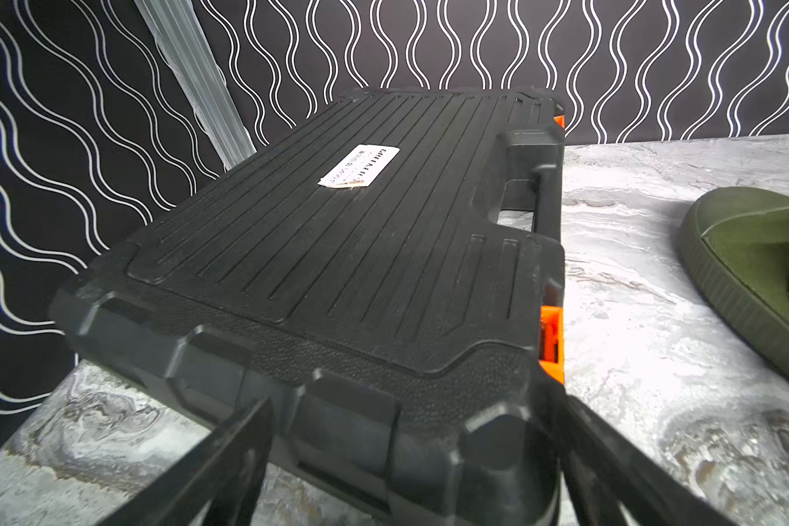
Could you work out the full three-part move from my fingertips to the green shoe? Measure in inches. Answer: The move is 9 inches to the right, 0 inches up and 5 inches forward.
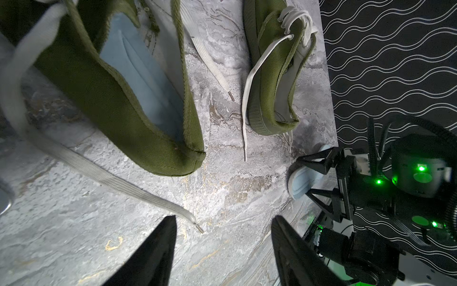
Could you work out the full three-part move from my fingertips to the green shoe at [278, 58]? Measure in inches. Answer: The move is 3 inches to the right, 3 inches up and 8 inches forward.
